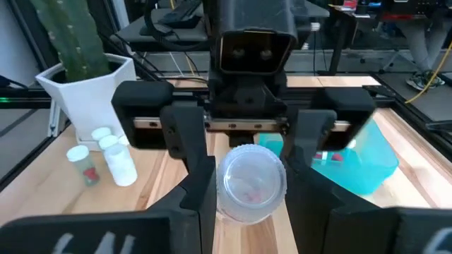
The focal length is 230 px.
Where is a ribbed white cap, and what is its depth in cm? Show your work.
Location: (109, 140)
Edges: (99, 146), (116, 137)
Apparent span = sqrt((116 - 99)^2 + (146 - 137)^2) = 19 px
Real span: about 2.7 cm
Distance from the camera = focal length * real span / apparent span = 230 * 2.7 / 19 = 32.7 cm
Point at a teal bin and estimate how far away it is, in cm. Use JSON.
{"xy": [357, 166], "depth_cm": 29.9}
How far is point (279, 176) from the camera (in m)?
0.102
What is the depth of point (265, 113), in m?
0.164
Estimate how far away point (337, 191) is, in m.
0.069
